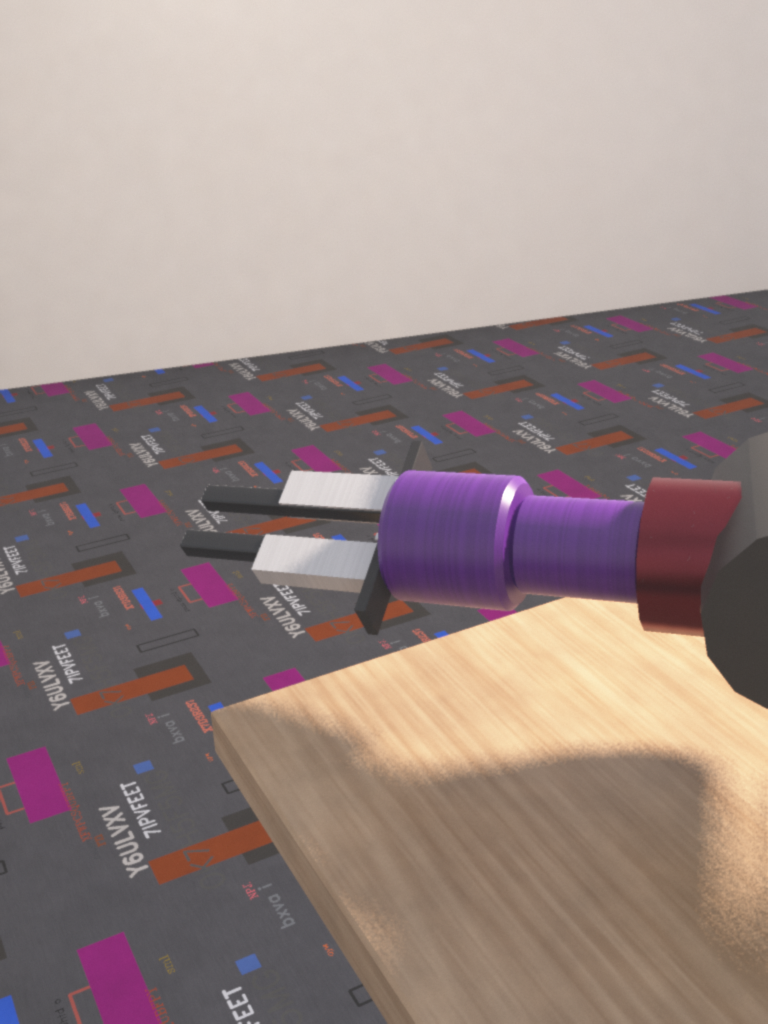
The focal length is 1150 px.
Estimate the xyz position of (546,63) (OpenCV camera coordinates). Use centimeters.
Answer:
(43.7, -120.5, 308.4)

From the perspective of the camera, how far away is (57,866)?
145.2 cm

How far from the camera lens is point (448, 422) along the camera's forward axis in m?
2.717

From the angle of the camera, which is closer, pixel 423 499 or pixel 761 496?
pixel 761 496

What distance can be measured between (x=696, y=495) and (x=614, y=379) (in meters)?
2.500

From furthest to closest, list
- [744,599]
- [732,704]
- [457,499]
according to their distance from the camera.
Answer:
1. [732,704]
2. [457,499]
3. [744,599]

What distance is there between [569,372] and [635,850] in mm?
2564

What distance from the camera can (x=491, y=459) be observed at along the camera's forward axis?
2.522 m

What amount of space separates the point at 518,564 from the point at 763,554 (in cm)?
12.0

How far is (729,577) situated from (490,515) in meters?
0.117

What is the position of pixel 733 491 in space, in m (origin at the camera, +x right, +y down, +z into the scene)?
(0.153, -0.009, 0.504)

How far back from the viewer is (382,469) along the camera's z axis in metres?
2.491

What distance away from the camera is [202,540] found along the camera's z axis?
615 mm

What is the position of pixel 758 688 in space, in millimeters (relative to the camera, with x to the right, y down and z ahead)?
(158, 74, 484)

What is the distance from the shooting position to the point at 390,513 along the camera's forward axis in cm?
55.4

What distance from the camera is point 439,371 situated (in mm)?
3030

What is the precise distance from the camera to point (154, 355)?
308.9 cm

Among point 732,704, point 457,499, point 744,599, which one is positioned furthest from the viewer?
point 732,704

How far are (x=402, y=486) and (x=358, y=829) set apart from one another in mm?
163

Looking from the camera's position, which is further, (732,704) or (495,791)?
(732,704)

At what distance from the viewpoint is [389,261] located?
318.4cm

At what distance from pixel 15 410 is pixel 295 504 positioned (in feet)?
7.972
